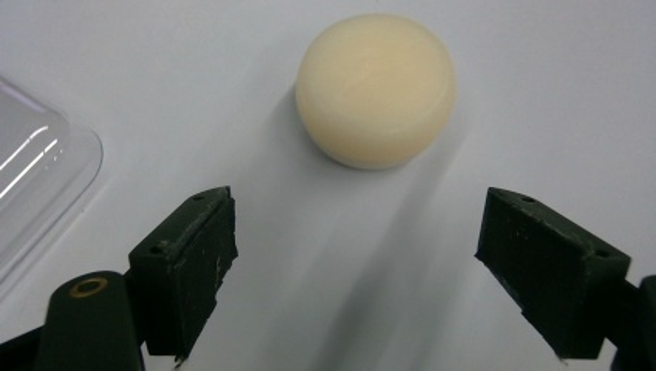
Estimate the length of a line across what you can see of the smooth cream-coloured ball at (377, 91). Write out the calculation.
True span ≈ 6.3 cm
Opposite edges: (296, 91), (454, 91)
Span in the image = 454 − 296 = 158 px
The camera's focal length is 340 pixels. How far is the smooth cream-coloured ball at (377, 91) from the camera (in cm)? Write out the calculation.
Distance = focal length × true span ÷ span in the image = 340 × 6.3 ÷ 158 = 13.6 cm
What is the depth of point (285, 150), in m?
0.165
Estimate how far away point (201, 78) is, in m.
0.181
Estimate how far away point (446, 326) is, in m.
0.137
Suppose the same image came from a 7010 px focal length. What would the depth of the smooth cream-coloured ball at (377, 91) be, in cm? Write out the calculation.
Distance = focal length × true span ÷ span in the image = 7010 × 6.3 ÷ 158 = 279.5 cm
